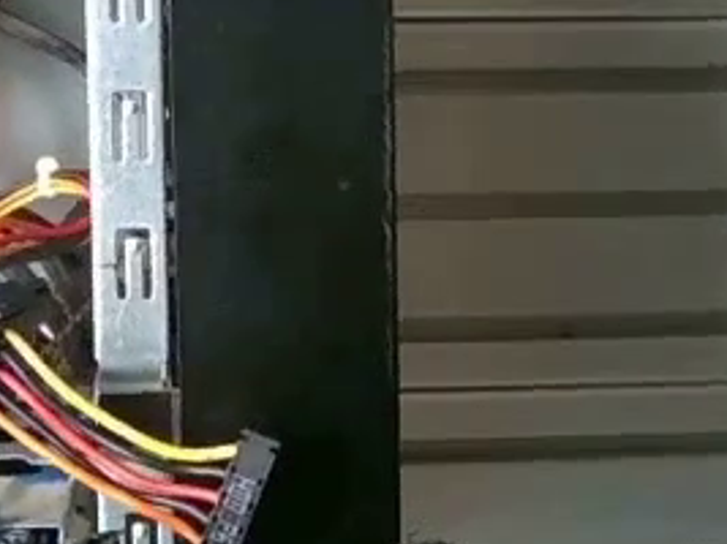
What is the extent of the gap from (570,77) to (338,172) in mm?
206

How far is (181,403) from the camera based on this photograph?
169 millimetres

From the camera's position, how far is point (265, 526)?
174mm

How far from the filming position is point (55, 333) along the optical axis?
0.169m

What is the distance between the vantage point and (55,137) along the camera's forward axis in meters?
0.321

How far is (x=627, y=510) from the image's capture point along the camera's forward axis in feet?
1.243

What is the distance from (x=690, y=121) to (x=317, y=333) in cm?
23.2

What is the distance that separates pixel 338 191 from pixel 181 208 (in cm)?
2.5

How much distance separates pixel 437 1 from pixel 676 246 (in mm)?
112

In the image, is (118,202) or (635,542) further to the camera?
(635,542)

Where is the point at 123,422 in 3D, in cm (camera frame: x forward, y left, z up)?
(17.3, 3.9, -2.5)

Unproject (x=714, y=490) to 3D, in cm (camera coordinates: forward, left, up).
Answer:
(38.4, -11.4, -7.2)

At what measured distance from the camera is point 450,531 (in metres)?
0.368

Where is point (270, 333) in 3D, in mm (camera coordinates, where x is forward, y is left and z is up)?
(171, 15, -10)

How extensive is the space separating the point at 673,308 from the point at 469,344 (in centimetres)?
6.8

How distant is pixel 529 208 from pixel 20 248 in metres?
0.201

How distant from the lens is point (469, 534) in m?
0.370

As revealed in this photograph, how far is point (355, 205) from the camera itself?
0.560 feet

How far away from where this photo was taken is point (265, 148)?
16.7 centimetres

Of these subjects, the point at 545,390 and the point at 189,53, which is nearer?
the point at 189,53

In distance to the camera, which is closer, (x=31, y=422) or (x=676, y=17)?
(x=31, y=422)
